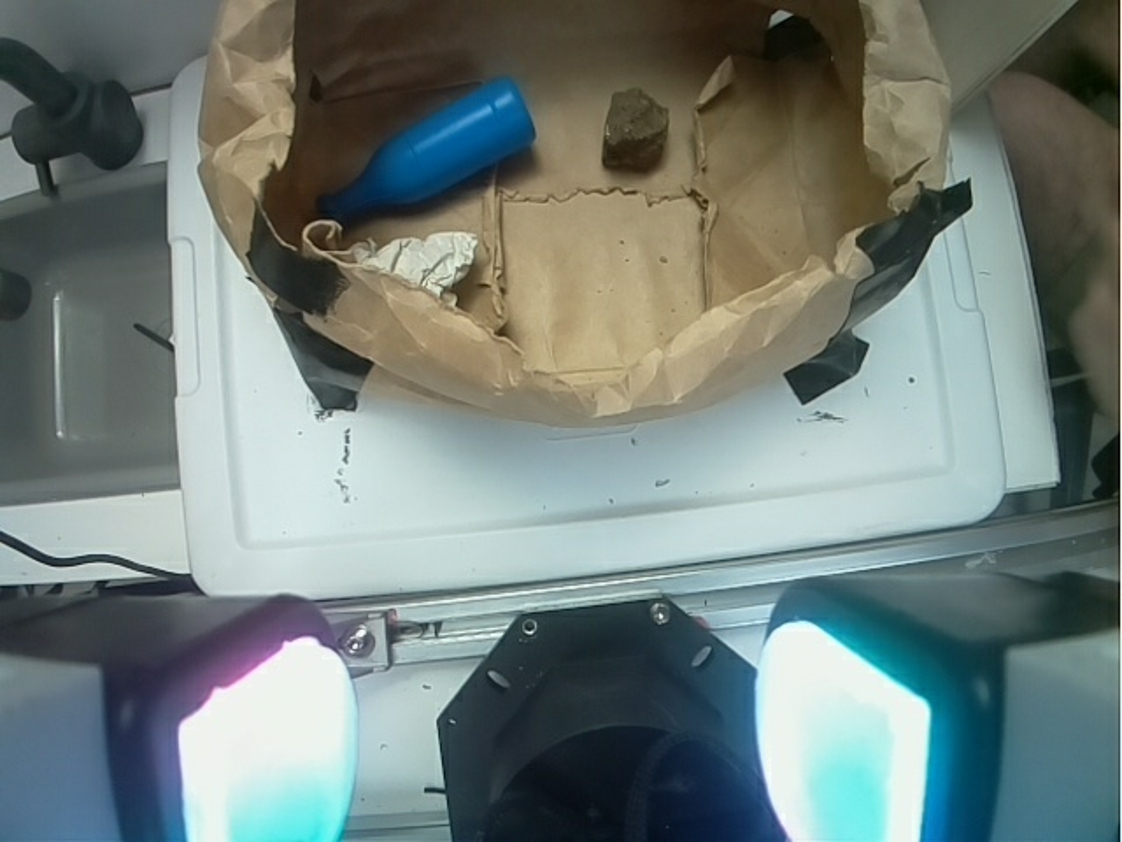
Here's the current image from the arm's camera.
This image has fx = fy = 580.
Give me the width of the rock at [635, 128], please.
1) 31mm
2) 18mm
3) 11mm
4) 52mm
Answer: 1
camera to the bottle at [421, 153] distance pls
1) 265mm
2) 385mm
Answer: 1
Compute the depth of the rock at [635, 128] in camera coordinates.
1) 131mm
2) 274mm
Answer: 2
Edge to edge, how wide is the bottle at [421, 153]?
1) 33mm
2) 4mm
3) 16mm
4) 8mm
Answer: 1
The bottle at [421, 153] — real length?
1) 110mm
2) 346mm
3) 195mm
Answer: 1
